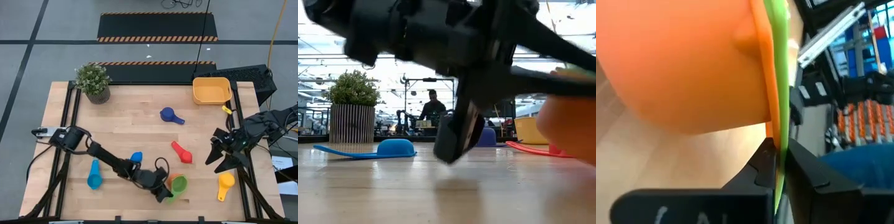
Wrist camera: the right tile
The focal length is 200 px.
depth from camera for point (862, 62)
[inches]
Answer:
148.9 in.
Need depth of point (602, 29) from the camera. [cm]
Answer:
7.4 cm.
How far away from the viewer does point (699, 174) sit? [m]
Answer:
0.129 m.
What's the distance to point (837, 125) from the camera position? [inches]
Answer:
132.3 in.
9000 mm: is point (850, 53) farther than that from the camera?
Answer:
No.
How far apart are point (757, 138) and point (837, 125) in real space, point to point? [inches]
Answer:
140.0 in.
